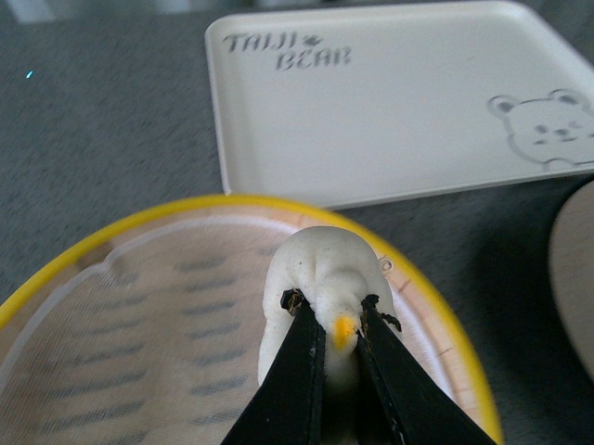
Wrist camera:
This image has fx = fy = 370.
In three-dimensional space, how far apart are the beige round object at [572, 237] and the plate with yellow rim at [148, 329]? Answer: 10.0 in
